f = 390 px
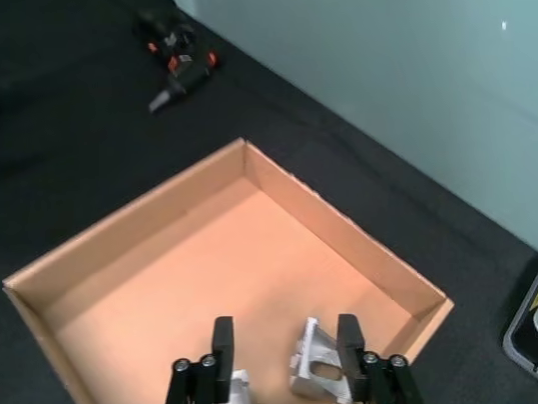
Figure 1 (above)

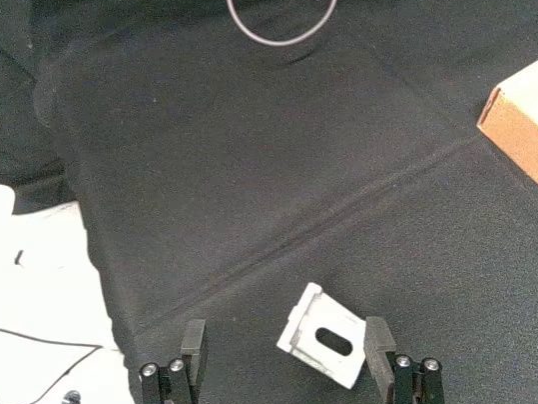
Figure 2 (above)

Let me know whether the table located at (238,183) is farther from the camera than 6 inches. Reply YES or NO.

YES

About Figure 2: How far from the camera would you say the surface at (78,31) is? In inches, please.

14.2

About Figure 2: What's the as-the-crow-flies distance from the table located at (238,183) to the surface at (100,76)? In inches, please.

6.6

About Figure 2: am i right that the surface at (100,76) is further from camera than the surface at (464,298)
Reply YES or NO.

YES

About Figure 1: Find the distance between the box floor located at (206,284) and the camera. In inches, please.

11.4

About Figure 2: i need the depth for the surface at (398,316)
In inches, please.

8.9

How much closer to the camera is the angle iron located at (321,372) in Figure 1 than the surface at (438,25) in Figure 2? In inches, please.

2.2

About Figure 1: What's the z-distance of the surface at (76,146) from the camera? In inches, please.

14.4

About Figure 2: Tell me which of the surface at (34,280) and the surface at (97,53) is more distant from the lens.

surface at (34,280)

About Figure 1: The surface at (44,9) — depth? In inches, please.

20.2

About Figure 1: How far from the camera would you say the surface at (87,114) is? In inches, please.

15.5

